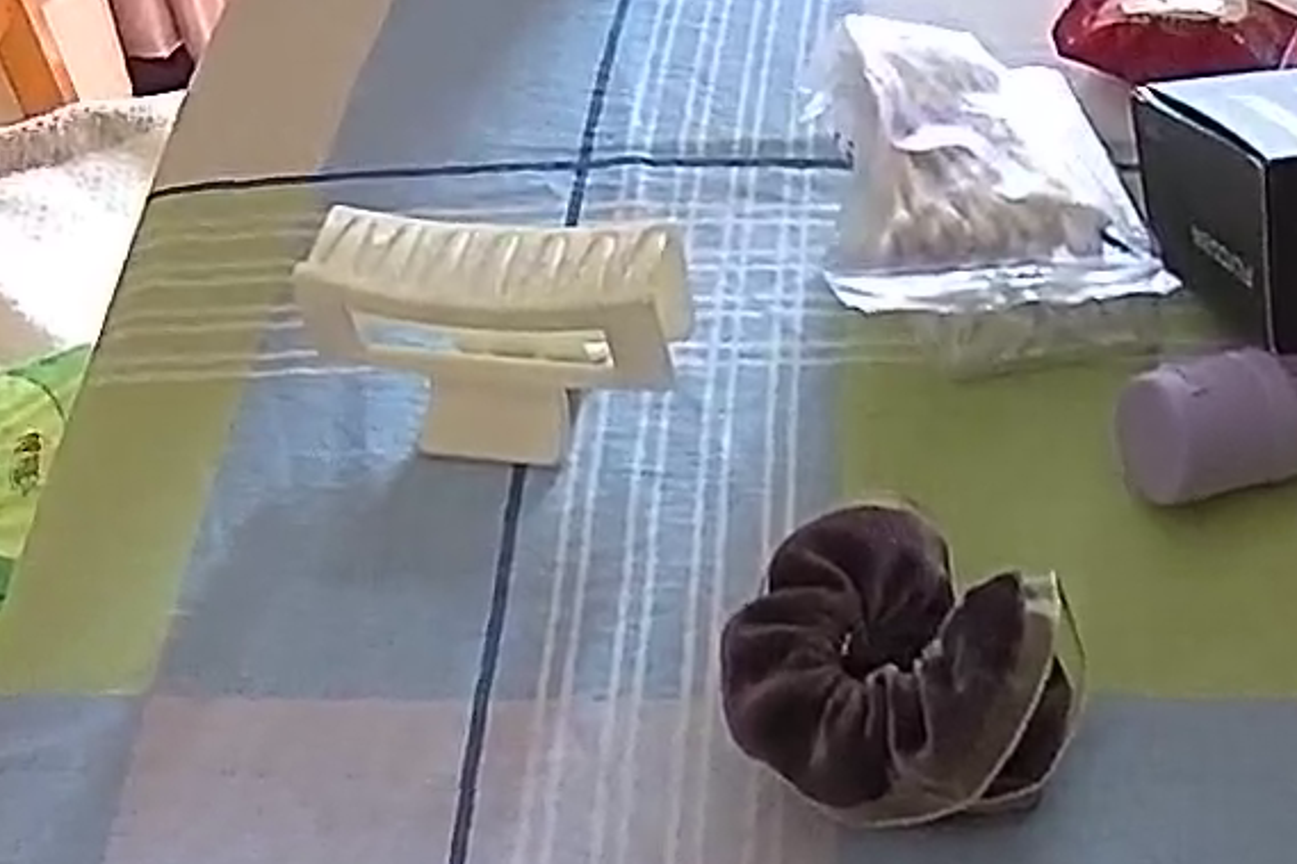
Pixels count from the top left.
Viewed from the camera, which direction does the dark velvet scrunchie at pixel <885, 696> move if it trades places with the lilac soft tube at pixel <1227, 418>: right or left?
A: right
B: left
A: right
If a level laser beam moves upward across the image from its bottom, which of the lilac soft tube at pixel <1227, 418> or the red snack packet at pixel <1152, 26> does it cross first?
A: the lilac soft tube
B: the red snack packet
A: the lilac soft tube
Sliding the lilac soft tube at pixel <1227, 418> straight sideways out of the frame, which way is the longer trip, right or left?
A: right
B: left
B: left
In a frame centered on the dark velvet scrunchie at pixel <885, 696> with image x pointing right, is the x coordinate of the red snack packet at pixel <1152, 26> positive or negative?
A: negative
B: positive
B: positive
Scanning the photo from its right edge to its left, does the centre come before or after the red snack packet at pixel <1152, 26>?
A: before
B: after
B: after
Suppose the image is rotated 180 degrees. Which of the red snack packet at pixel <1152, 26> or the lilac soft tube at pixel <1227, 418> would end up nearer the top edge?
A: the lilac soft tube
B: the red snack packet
A: the lilac soft tube
